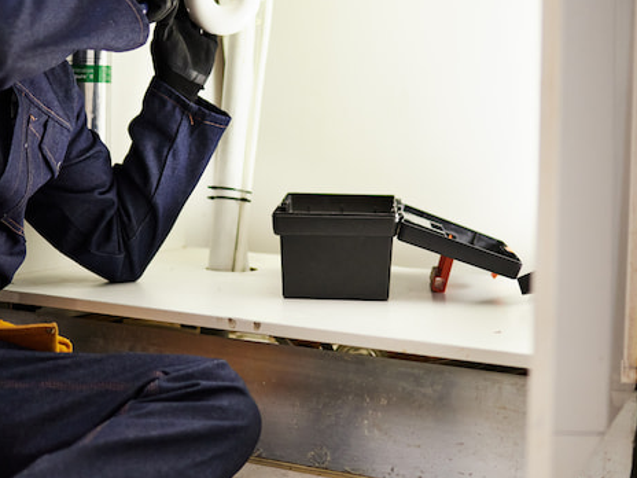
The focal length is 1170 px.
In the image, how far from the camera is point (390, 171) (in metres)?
1.95

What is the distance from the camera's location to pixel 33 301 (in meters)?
1.51

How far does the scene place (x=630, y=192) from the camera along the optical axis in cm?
117

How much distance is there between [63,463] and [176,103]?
2.02 feet

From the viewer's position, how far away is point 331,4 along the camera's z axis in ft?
6.46

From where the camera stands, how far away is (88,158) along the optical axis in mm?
1496

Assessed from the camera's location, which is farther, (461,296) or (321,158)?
(321,158)

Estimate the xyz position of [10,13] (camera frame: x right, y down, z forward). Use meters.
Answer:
(-0.30, -0.22, 1.14)

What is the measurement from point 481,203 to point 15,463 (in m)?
0.95

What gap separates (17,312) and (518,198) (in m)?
0.78

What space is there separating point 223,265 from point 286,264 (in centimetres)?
25

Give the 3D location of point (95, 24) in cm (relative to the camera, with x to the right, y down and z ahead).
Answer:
(-23, -23, 122)

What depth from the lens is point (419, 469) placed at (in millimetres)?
1392

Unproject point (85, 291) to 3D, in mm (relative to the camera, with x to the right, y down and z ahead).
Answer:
(-305, 69, 1524)

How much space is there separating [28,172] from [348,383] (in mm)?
458

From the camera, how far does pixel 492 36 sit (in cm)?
185

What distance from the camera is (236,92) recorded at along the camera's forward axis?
1.72 m

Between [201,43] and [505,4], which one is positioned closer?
[201,43]

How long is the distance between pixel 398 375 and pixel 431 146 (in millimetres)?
612

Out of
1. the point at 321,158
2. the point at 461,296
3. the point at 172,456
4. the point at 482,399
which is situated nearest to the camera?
the point at 172,456

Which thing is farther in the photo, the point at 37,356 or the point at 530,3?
the point at 530,3

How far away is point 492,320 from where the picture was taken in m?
1.44

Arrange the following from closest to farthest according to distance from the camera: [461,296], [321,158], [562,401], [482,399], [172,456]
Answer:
[562,401] → [172,456] → [482,399] → [461,296] → [321,158]
